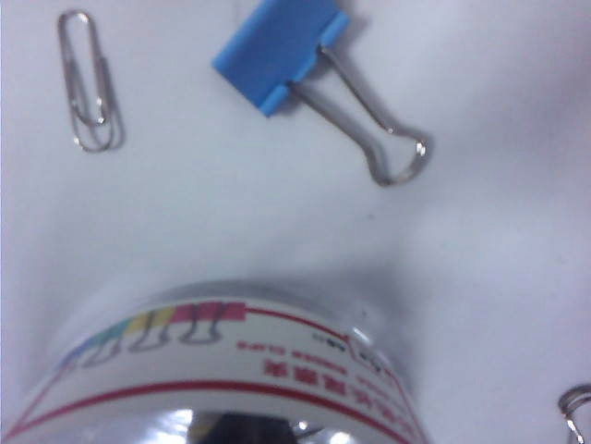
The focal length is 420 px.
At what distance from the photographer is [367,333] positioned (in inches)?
4.15

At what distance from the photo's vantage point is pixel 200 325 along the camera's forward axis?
0.077 meters

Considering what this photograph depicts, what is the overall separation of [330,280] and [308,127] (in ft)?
0.120

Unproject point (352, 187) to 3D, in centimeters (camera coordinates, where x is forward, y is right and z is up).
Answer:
(9.7, 1.2, 0.8)

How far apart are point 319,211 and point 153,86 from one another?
1.76 inches

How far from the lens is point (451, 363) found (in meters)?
0.109

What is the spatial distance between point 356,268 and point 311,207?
1.9 cm

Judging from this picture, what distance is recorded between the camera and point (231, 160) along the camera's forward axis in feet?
0.306

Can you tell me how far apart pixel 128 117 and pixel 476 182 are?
0.260ft

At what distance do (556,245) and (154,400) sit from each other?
3.79 inches

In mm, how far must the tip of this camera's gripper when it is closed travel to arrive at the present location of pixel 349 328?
25

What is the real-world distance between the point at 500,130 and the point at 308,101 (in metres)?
0.044

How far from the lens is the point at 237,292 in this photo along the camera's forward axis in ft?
0.330

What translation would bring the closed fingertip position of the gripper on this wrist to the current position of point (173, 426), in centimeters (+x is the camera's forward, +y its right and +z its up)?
(1.1, -2.3, -1.5)

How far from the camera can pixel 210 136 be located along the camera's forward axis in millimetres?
92

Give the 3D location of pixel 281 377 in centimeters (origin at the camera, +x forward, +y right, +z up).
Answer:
(6.6, -0.3, -2.5)

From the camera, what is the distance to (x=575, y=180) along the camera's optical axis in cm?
10.0

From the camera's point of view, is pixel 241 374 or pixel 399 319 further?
pixel 399 319

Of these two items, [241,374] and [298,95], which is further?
[298,95]

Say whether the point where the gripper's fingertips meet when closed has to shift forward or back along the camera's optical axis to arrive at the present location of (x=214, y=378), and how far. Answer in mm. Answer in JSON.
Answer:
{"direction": "back", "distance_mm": 32}

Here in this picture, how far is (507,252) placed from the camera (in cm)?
10.3

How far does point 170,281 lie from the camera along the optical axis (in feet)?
0.324

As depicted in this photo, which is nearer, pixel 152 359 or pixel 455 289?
pixel 152 359

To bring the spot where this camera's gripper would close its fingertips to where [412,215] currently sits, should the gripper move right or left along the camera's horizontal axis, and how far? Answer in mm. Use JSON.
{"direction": "right", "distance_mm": 35}

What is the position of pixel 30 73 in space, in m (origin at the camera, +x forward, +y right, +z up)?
(0.086, -0.055, 0.030)
